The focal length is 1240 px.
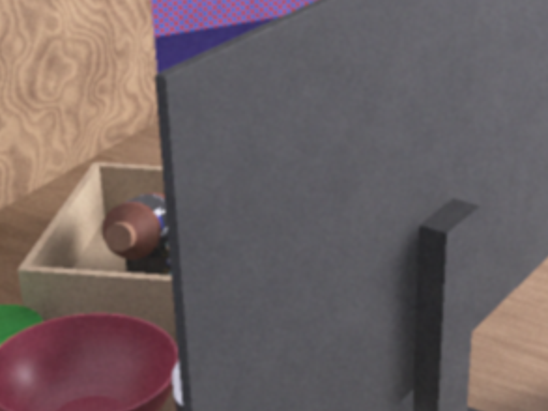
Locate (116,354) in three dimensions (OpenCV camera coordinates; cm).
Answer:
(-15.6, 15.0, 126.7)

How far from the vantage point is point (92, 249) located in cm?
151.4

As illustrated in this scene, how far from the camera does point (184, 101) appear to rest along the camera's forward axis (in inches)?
27.37

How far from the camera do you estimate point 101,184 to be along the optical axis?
1562mm

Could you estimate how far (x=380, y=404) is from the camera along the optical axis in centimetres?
100.4

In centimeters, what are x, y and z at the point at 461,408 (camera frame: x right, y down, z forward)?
(16.5, 18.0, 108.1)

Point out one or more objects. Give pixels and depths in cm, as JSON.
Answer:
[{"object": "bottle", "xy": [137, 226], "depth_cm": 136.2}, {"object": "bowl", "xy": [81, 380], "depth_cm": 126.2}, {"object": "monitor", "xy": [374, 234], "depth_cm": 91.8}]

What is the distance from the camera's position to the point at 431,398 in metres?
1.039

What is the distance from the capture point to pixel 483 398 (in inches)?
48.31

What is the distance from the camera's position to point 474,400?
122.5 centimetres

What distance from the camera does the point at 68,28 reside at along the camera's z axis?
1.657 meters
